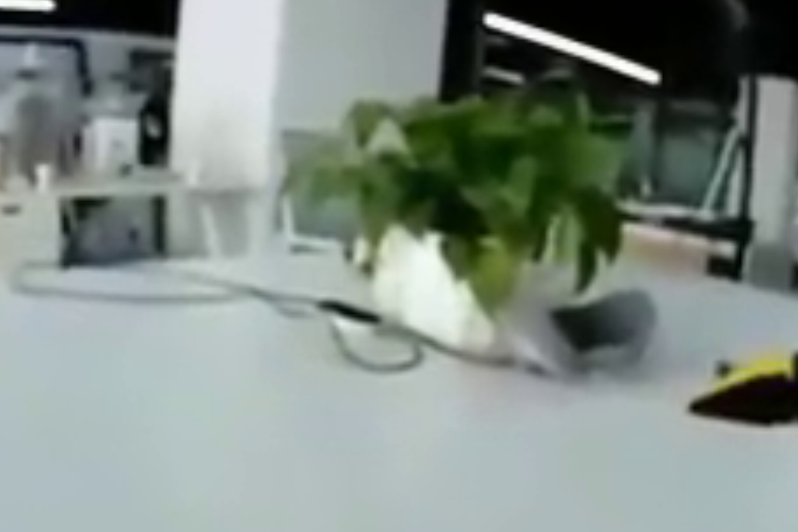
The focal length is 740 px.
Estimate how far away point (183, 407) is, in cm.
59.5
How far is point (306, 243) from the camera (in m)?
2.208
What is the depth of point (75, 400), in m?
0.580
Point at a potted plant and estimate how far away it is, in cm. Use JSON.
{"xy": [484, 190], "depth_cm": 72.2}
